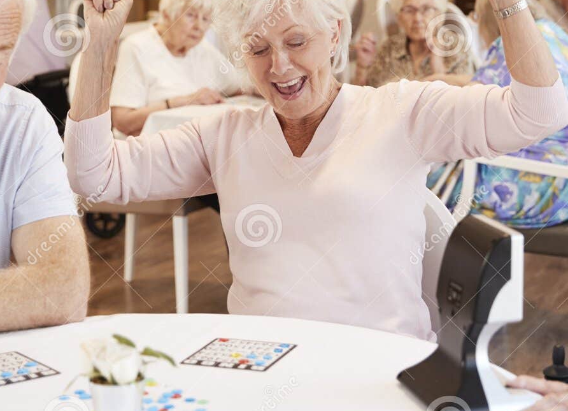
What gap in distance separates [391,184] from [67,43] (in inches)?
240

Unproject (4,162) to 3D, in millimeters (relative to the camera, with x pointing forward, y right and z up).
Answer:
(1855, -467, 74)

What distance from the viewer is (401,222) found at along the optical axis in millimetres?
1966

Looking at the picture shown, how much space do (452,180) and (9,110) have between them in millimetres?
2065

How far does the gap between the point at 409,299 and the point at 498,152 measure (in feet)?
1.02

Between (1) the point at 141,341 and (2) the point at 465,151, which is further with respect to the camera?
(2) the point at 465,151

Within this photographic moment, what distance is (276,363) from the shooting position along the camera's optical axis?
4.98 ft

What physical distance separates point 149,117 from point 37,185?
2174mm

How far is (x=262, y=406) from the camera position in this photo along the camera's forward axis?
137 centimetres

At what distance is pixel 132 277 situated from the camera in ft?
14.6

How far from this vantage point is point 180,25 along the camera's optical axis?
4.38m

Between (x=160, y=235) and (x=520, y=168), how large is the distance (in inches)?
92.7

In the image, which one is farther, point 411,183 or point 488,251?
point 411,183

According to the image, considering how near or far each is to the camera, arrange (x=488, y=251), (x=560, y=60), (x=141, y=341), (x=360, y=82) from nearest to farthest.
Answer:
(x=488, y=251), (x=141, y=341), (x=560, y=60), (x=360, y=82)

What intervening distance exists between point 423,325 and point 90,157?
67 centimetres

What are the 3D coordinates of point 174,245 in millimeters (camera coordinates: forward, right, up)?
(3932, -389, -142)

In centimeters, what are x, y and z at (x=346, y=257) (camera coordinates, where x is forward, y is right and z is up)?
(195, 11, -9)

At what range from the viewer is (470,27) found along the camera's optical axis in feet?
16.3

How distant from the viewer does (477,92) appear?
1.96 m

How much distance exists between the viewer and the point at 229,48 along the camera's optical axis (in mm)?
2058

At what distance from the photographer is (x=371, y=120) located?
1988 millimetres

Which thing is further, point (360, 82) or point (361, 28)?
point (361, 28)

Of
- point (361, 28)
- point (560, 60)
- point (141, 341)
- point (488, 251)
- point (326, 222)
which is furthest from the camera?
point (361, 28)
